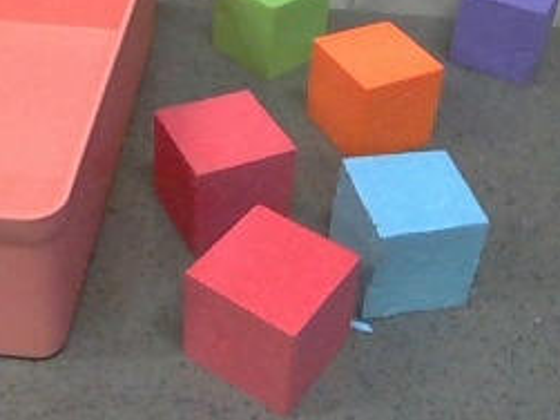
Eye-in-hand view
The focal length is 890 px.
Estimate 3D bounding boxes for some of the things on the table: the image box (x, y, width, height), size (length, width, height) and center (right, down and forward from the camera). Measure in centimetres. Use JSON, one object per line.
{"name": "red cube", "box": [183, 206, 176, 210], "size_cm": [6.4, 5.9, 6.0], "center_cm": [-0.4, 5.0, 43.1]}

